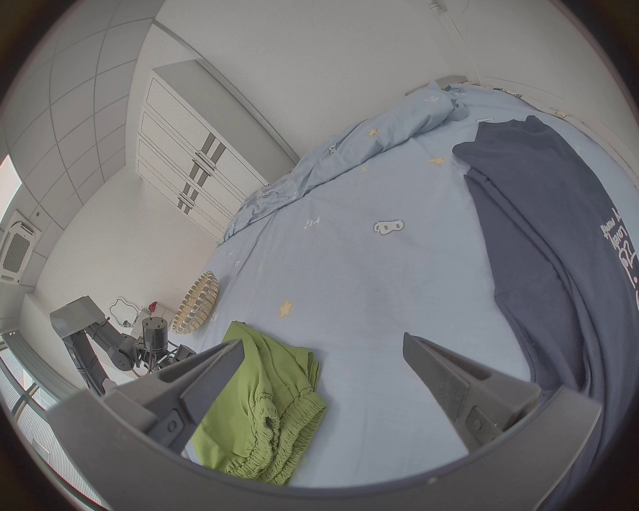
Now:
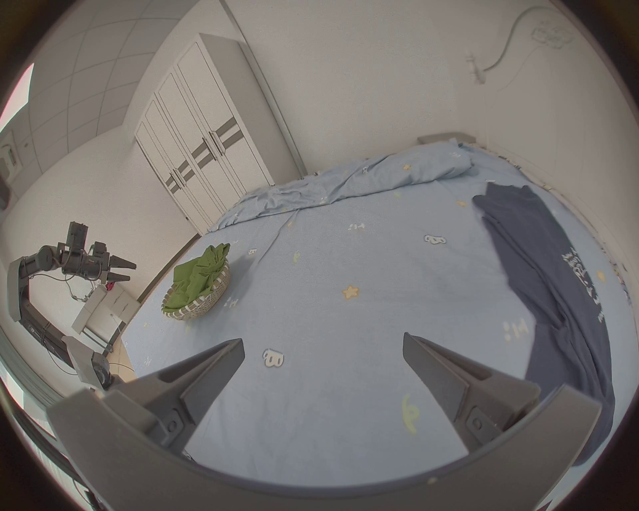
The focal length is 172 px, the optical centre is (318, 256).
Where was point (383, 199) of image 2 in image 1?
[348, 180]
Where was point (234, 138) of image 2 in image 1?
[219, 151]
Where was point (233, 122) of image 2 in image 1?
[212, 137]
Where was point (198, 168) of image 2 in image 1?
[199, 187]
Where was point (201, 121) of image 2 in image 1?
[186, 145]
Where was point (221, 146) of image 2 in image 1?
[211, 162]
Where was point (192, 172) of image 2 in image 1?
[195, 191]
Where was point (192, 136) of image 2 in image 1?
[183, 160]
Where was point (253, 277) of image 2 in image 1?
[231, 291]
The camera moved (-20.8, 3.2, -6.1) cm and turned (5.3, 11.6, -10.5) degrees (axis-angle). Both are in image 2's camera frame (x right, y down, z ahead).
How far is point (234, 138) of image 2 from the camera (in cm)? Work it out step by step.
In image 1: (219, 151)
Lens distortion: too large to triangulate
Depth by eye ≈ 113.1 cm
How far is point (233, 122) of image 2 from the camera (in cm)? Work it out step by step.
In image 1: (212, 137)
Lens distortion: too large to triangulate
Depth by eye ≈ 104.0 cm
